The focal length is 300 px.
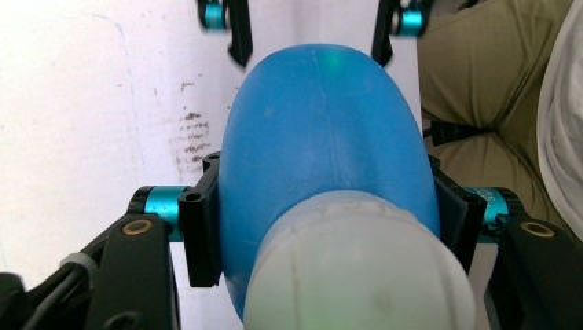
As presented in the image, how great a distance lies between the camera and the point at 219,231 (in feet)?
0.294

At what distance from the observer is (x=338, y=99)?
0.285 feet

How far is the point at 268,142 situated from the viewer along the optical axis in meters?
0.083

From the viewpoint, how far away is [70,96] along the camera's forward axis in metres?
0.318

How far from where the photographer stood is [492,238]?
0.084m

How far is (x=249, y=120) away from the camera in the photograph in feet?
0.292

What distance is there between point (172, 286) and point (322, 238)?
3.2 cm

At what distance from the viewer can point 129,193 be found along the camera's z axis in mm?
325

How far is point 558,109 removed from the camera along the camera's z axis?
1.190 feet

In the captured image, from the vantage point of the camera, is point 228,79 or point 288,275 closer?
point 288,275

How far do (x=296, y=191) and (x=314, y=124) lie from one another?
0.020 m

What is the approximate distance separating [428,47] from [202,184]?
42.2cm

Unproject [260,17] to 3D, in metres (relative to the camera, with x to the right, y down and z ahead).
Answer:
(-0.030, -0.151, 0.303)

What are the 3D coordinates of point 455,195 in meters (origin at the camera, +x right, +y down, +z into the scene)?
(0.047, 0.009, 0.084)

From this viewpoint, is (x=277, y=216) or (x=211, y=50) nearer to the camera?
(x=277, y=216)

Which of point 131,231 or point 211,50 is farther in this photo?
point 211,50

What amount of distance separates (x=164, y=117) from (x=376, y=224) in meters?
0.303

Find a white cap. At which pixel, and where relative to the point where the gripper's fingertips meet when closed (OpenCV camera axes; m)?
[358,268], offset (0.002, 0.013, -0.057)
